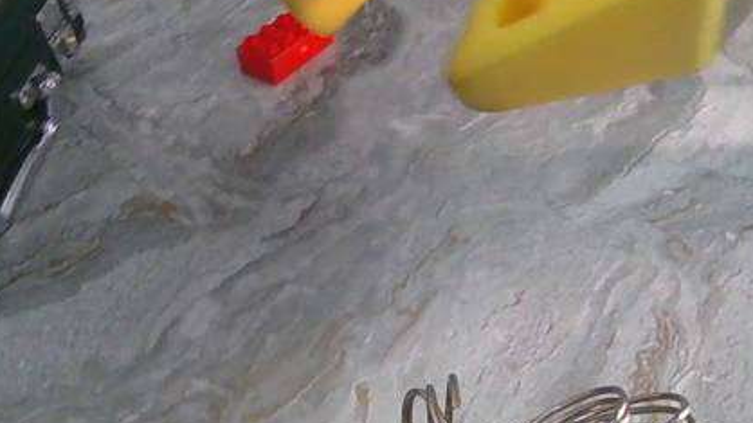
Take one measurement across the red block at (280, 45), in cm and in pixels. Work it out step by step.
Actual size ≈ 3.6 cm
Endpoints: (266, 25), (297, 69)
Size in pixels = √((297 − 266)² + (69 − 25)²) = 54 px
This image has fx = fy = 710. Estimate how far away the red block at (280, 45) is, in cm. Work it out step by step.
Distance = focal length × actual size ÷ size in pixels = 710 × 3.6 ÷ 54 = 47.3 cm
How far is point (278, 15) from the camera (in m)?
0.53
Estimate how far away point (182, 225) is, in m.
0.37
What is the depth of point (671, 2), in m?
0.08
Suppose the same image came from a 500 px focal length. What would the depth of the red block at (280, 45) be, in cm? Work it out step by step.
Distance = focal length × actual size ÷ size in pixels = 500 × 3.6 ÷ 54 = 33.3 cm
